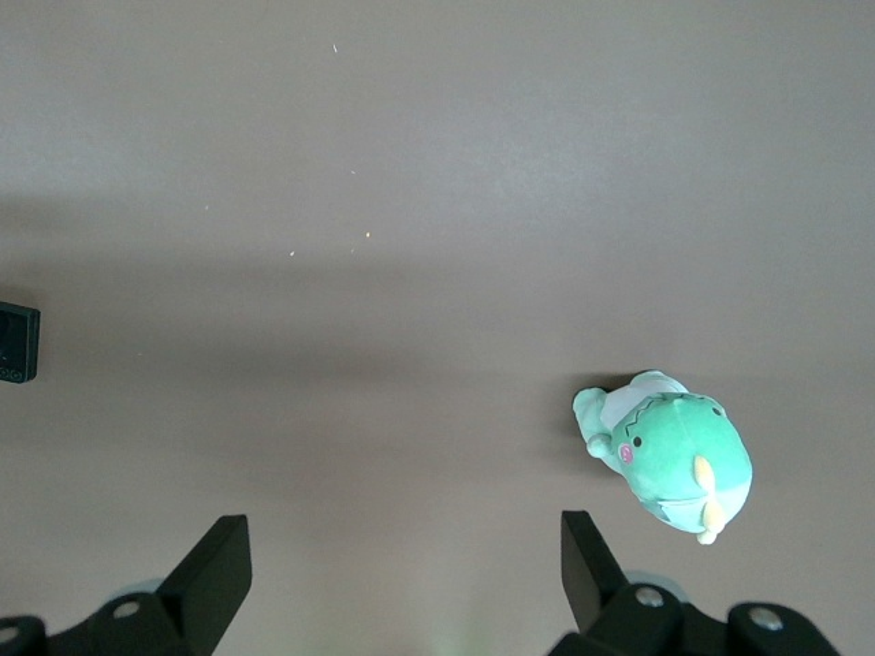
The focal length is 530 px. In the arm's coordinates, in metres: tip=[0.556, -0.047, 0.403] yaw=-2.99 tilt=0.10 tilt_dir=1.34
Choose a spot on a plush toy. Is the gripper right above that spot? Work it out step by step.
Plush toy: at (670, 438)
Going straight down, the gripper lands at: (440, 307)
Offset right in the image ≈ 0.183 m
Offset up in the image ≈ -0.078 m
Image right, in the arm's axes = (cos(yaw), sin(yaw)) = (cos(-2.99), sin(-2.99)) = (-0.989, -0.151)
Image up, in the arm's axes = (-sin(yaw), cos(yaw)) = (0.151, -0.989)
Move = offset right * image right + offset up * image up = 0.183 * (-0.989, -0.151) + (-0.078) * (0.151, -0.989) = (-0.193, 0.050) m
Target = tip + move = (0.556, -0.047) + (-0.193, 0.050) = (0.363, 0.003) m
Length of the move = sqrt((-0.193)^2 + 0.050^2) = 0.199 m
Lined up (within 0.02 m)? 0.199 >= 0.02, so no
